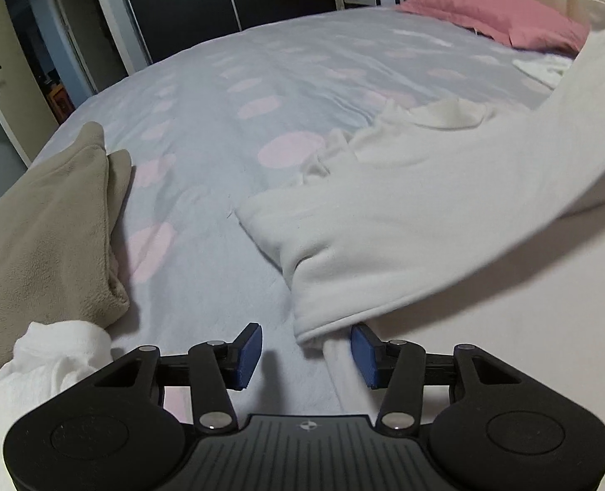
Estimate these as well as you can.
Along the camera's viewing axis, the point at (78,279) is one hundred eighty-four millimetres out.
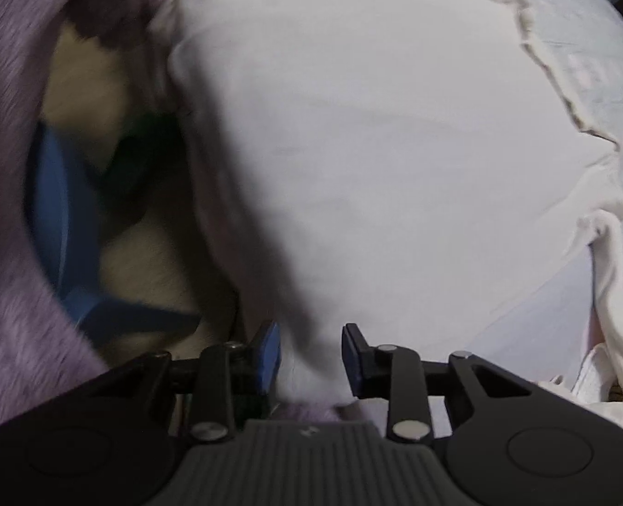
Along the camera's viewing axis, the point at (452,140) is two hundred seventy-four millimetres out.
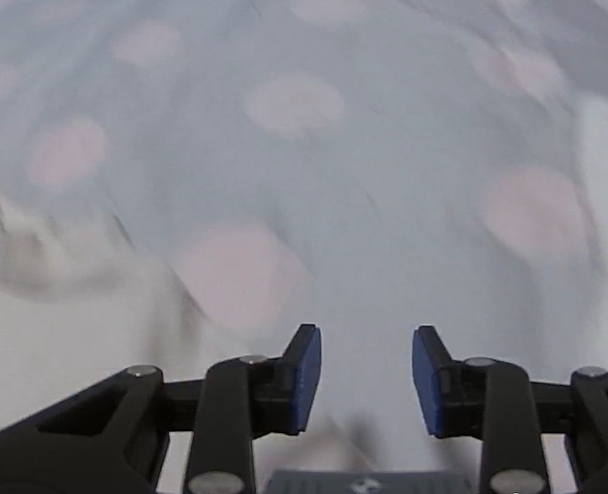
Along the camera's viewing axis, the point at (216,442) is seventy-one millimetres out.
